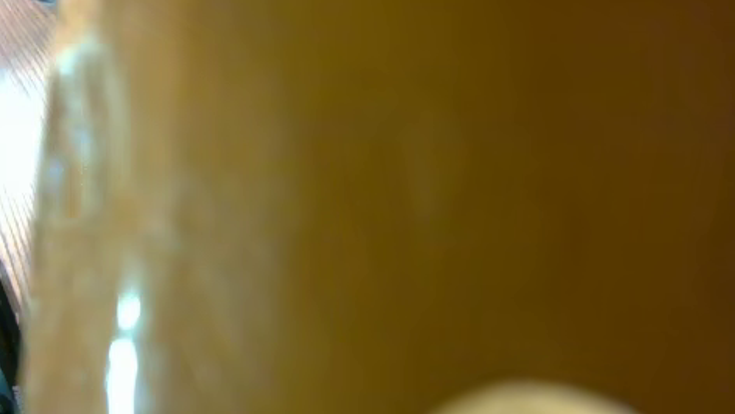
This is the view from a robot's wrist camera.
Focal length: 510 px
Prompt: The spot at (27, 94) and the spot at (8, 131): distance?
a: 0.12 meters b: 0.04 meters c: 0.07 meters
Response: b

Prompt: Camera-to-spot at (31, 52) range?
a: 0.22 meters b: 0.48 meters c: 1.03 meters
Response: b

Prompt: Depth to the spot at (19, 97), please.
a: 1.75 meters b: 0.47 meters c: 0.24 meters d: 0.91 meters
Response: b

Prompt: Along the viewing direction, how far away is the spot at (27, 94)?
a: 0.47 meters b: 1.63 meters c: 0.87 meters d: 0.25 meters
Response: a

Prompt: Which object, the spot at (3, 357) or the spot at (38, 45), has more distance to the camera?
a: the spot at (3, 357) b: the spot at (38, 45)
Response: b

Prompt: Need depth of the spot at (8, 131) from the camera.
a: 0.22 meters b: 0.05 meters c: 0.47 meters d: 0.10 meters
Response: c

